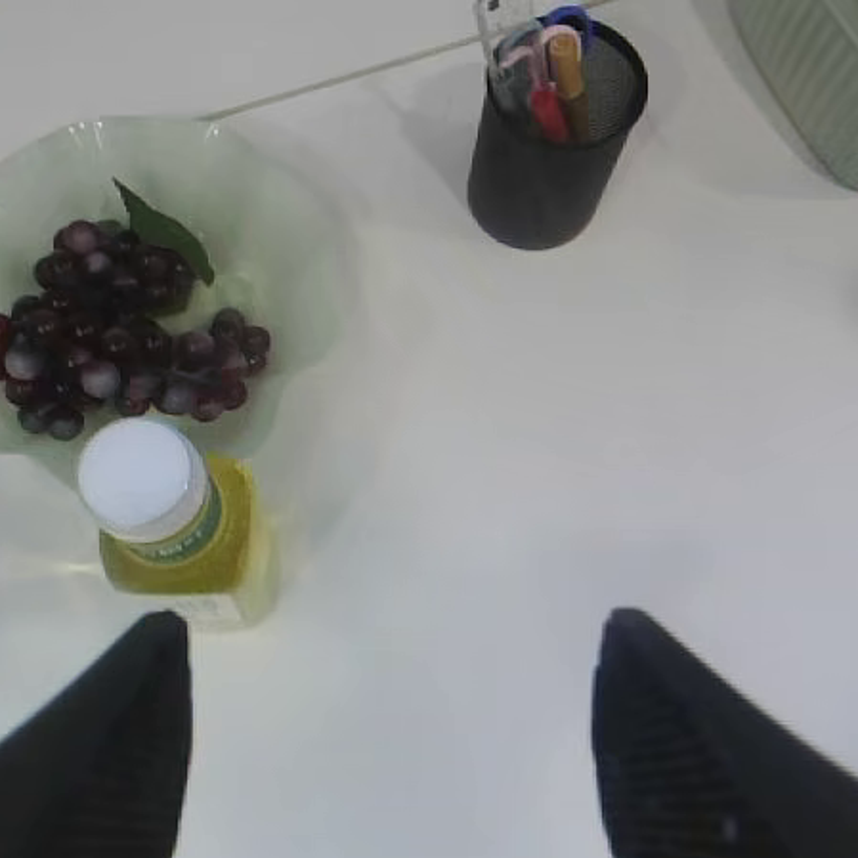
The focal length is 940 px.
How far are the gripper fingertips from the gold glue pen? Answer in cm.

39.7 centimeters.

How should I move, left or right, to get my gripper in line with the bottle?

Left.

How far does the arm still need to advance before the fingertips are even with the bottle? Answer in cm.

19.3 centimeters.

